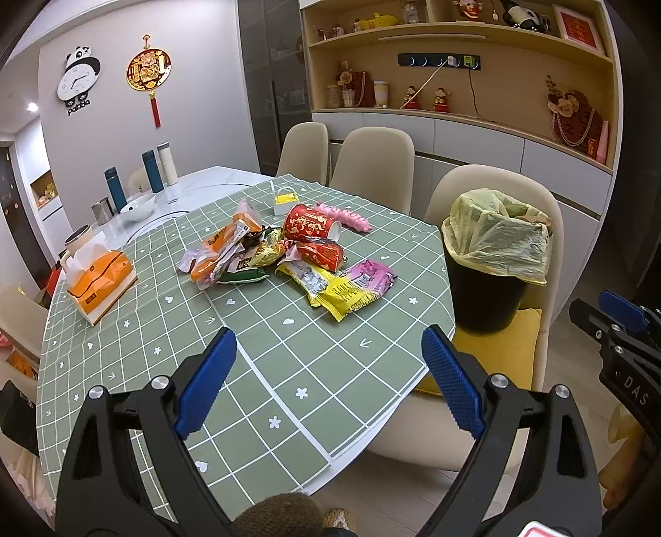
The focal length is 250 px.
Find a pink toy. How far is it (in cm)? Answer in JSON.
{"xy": [350, 219], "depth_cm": 51.7}
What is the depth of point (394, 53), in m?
1.081
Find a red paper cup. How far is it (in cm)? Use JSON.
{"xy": [301, 222], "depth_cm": 43.4}
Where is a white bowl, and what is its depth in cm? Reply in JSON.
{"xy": [143, 205], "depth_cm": 70.1}
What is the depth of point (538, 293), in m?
0.498
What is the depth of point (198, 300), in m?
0.381
